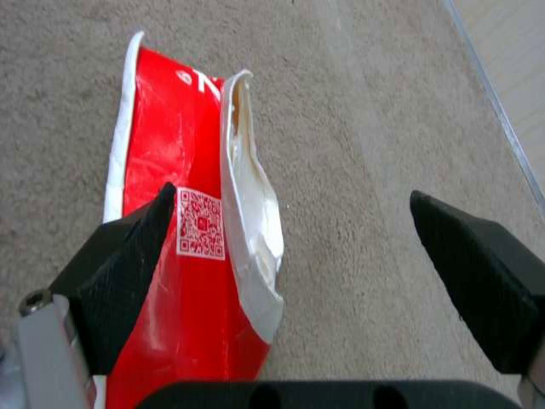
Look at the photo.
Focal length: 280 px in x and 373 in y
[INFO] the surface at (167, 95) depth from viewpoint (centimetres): 16.3
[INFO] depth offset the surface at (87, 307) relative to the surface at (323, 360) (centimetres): -12.8
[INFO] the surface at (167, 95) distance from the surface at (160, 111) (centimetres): 1.0
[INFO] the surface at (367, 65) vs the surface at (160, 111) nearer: surface at (160, 111)
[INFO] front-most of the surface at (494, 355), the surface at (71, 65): surface at (494, 355)
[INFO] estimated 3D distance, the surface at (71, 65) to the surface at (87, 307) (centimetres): 13.8
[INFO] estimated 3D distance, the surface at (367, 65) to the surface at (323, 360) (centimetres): 27.1
